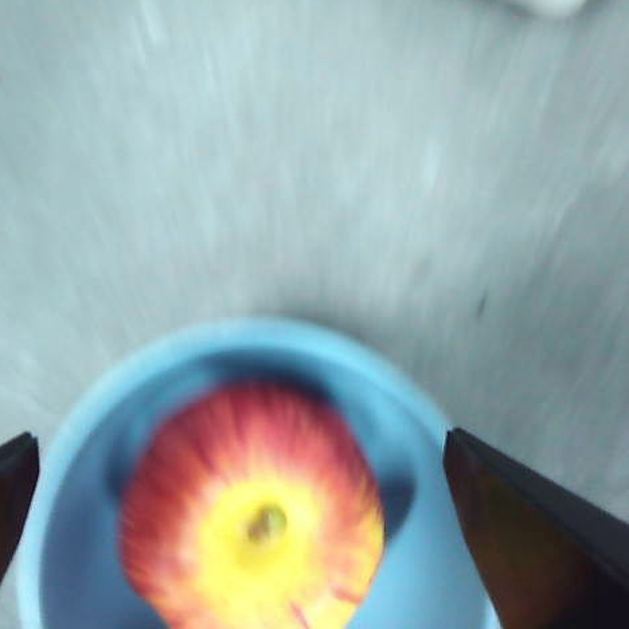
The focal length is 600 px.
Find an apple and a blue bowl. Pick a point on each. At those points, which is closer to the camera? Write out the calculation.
Apple: pixel (253, 514), depth ≈ 15.0 cm
Blue bowl: pixel (426, 588), depth ≈ 17.5 cm
Comparison: 15.0 < 17.5
Answer: apple
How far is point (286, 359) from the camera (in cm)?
17.6
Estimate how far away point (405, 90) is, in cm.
24.0
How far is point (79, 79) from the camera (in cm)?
24.9
